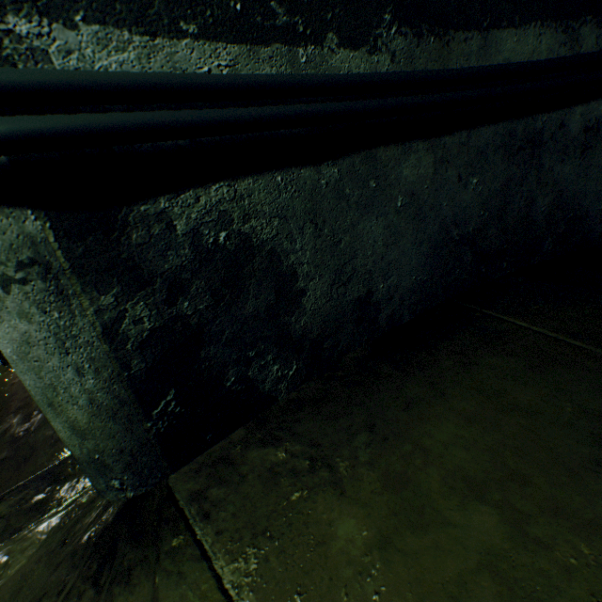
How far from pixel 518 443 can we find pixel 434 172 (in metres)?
1.27

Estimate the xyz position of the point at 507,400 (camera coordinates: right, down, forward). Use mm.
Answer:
(740, 355, 1078)

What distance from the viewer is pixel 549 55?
5.40 feet

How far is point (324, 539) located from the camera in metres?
0.78

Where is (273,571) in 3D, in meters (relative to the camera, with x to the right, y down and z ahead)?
(-0.07, 0.66, 0.74)

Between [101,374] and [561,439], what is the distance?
1.37 metres

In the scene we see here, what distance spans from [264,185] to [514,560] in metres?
1.22

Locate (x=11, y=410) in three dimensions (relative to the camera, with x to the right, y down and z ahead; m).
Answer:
(-2.98, 1.13, 3.10)

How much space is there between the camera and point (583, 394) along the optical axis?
104 cm

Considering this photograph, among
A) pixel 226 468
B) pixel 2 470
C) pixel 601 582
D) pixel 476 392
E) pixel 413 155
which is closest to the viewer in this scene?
pixel 601 582

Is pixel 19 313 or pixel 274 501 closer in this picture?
pixel 19 313

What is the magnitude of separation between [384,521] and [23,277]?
109 centimetres

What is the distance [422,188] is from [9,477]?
134 inches

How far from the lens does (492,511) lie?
0.77 metres

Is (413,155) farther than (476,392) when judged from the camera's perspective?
Yes

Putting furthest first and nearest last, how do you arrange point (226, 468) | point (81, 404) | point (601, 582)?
point (226, 468) > point (81, 404) > point (601, 582)

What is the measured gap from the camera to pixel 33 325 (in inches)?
30.0

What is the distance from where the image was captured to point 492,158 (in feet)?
5.59

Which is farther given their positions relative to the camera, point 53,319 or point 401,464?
point 401,464

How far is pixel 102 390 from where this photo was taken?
2.87 feet

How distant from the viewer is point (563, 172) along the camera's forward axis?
6.35 feet

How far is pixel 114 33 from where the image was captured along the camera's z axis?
28.8 inches

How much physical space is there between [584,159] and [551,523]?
225 centimetres
